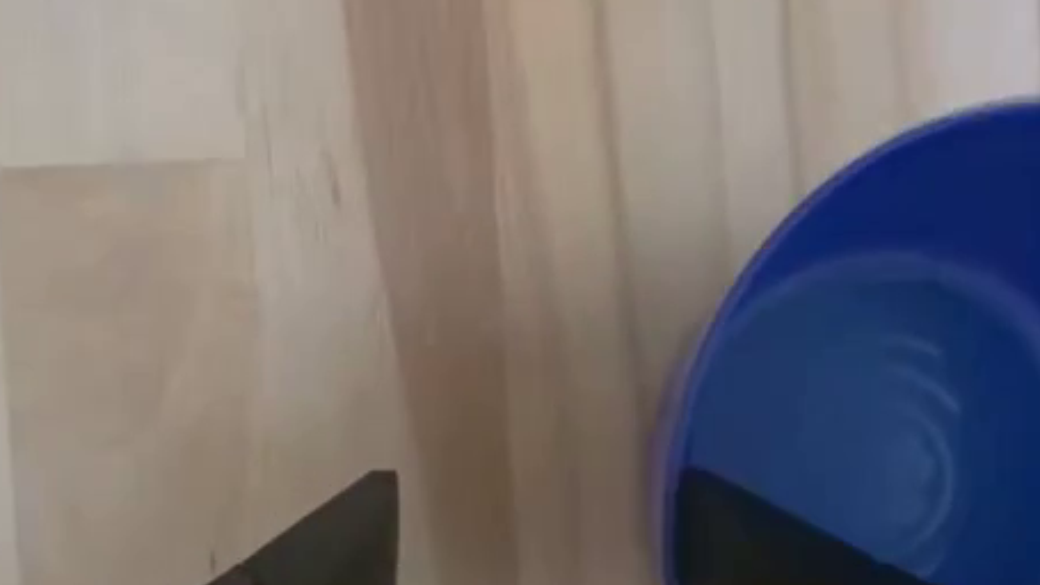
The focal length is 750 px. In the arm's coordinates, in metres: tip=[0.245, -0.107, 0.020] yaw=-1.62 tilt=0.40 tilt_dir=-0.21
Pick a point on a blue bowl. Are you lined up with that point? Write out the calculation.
Blue bowl: at (901, 403)
Going straight down, the gripper lands at: (513, 476)
Gap right in the image ≈ 0.071 m
Gap up in the image ≈ 0.014 m
Image right, in the arm's axes = (cos(yaw), sin(yaw)) = (cos(-1.62), sin(-1.62)) = (-0.049, -0.999)
Image up, in the arm's axes = (-sin(yaw), cos(yaw)) = (0.999, -0.049)
Move = gap right · image right + gap up · image up = 0.071 · (-0.049, -0.999) + 0.014 · (0.999, -0.049) = (0.011, -0.072) m
Goal = tip + move = (0.245, -0.107) + (0.011, -0.072) = (0.256, -0.179) m
Distance to move = √(0.011² + (-0.072)²) = 0.073 m
Lined up (within 0.02 m)? 0.073 ≥ 0.02, so no
